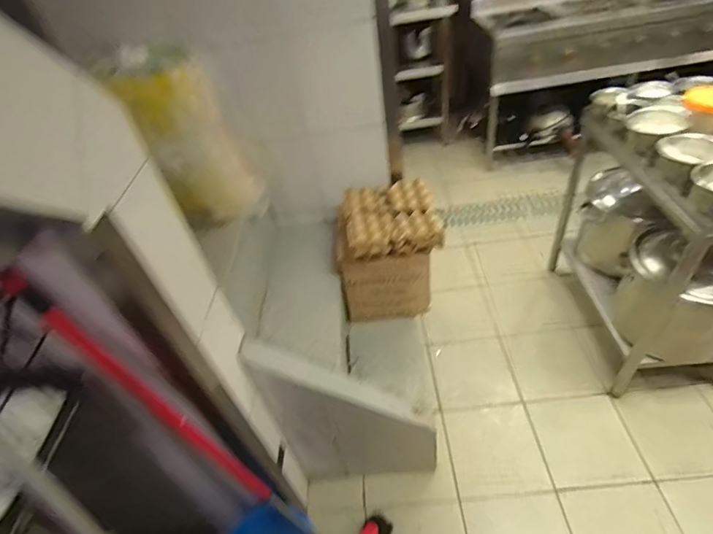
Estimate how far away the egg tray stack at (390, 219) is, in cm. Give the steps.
Endpoints: (336, 221), (443, 222)
Physical span ≈ 35.1 cm
Apparent span = √((443 - 336)² + (222 - 221)²) = 107 px
Focal length ≈ 410 px
Distance from the camera = focal length · physical span / apparent span = 410 · 35.1 / 107 = 134.5 cm
